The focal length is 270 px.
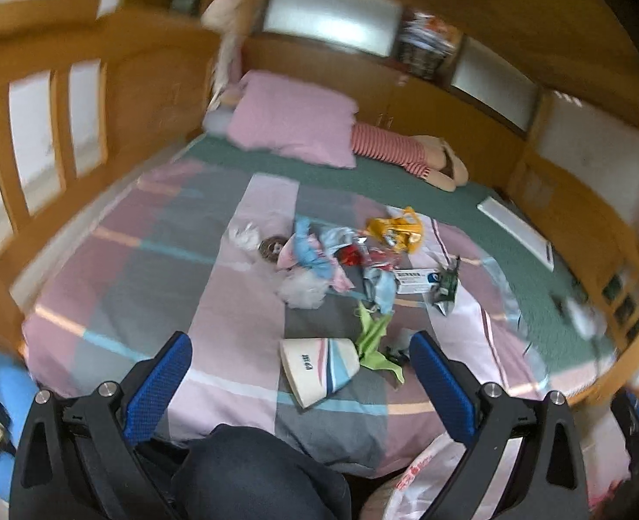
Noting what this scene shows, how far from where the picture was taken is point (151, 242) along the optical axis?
1.362ft

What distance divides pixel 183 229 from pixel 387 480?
552 mm

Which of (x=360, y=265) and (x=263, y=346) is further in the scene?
(x=360, y=265)

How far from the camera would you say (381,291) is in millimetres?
445

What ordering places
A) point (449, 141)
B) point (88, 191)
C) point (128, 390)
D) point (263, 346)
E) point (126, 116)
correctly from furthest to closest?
1. point (449, 141)
2. point (126, 116)
3. point (88, 191)
4. point (263, 346)
5. point (128, 390)

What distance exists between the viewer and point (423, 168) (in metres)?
1.122

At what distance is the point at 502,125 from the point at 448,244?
1.337m

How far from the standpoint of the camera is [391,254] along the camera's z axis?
443mm

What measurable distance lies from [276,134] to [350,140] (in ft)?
1.067

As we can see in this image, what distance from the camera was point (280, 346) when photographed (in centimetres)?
32.0

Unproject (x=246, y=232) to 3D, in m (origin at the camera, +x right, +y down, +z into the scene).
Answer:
(-0.130, -0.049, 0.464)

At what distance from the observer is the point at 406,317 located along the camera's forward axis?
45.3 cm

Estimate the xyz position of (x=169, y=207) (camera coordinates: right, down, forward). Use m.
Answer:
(-0.323, -0.114, 0.504)

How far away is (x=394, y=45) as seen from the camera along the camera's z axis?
43.76 inches

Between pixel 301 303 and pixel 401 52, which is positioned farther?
pixel 401 52

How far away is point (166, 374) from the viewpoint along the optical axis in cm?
7.9

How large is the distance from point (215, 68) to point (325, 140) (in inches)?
23.14

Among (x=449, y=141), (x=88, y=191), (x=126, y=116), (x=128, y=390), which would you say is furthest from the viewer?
(x=449, y=141)

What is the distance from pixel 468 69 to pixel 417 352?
180.3 cm

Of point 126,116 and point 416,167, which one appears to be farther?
point 416,167

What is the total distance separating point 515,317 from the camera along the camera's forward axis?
0.534m

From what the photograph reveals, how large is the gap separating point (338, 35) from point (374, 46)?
0.208 metres

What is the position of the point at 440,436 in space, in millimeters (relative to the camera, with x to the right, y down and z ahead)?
(180, 251, 293)
